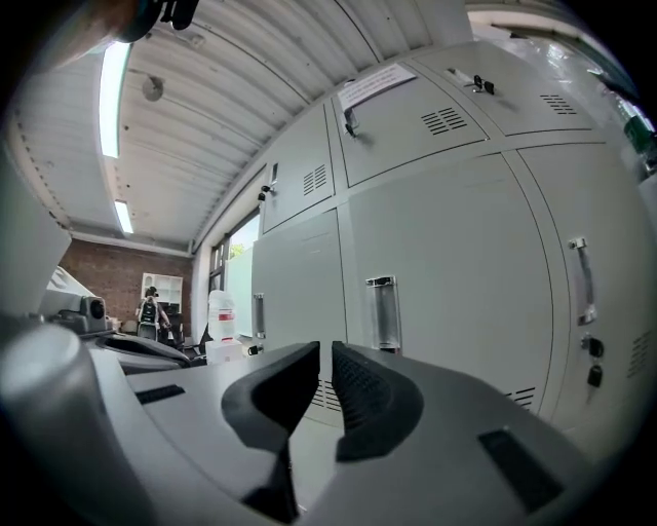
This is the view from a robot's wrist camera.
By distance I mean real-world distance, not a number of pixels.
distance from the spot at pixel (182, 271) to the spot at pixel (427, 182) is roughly 4.624 m
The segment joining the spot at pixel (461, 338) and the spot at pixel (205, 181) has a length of 2.859 m.
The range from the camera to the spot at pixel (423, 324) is 0.171 m.
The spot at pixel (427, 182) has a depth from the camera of 0.188 m.
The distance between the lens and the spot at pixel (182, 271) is 2.976 m.
